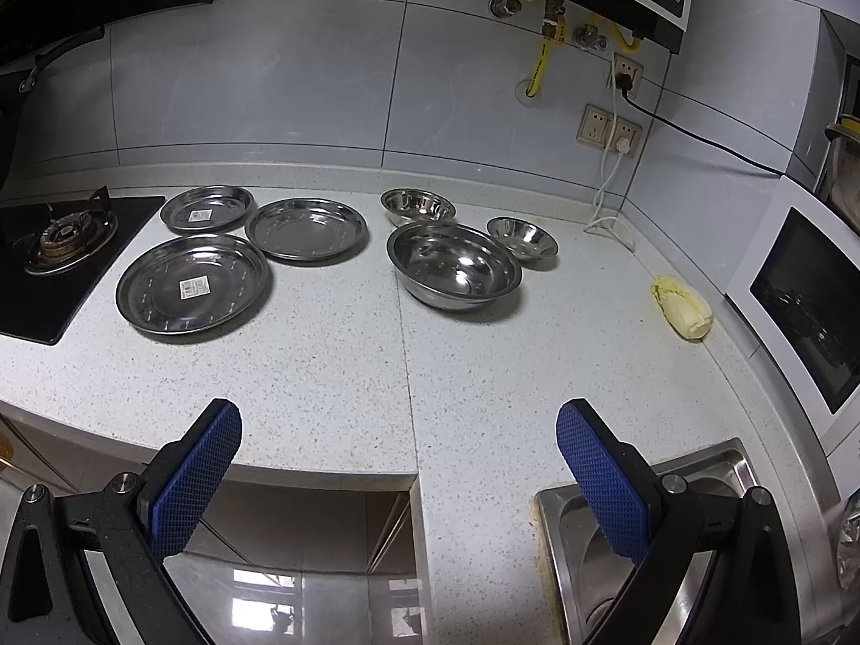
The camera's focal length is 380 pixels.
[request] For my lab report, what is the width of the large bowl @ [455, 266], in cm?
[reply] roughly 17.7 centimeters
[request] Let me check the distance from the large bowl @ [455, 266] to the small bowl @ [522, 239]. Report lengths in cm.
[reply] It comes to 18.2 centimeters.
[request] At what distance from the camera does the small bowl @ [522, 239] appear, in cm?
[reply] 64.1 centimeters from the camera.
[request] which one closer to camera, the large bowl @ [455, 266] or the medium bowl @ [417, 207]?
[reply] Pretty sure it's the large bowl.
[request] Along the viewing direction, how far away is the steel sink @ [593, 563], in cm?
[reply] About 23.2 centimeters.
